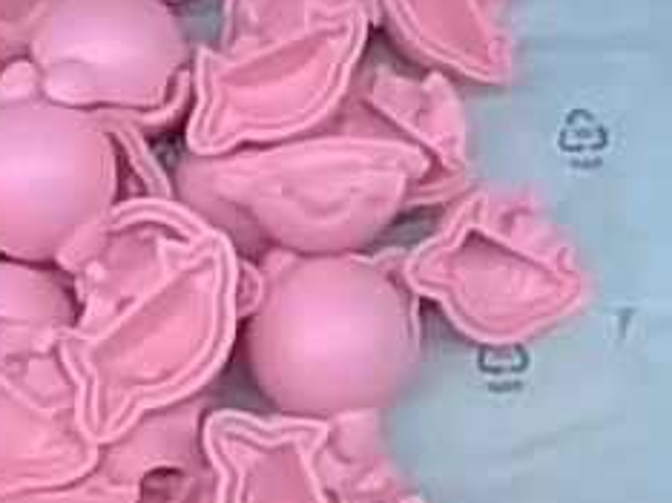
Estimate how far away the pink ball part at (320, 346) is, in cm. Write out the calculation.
Opposite edges: (244, 336), (418, 336)
Actual size ≈ 3.1 cm
Apparent size = 418 − 244 = 174 px
Focal length ≈ 1740 px
Depth = focal length × actual size / apparent size = 1740 × 3.1 / 174 = 31.0 cm
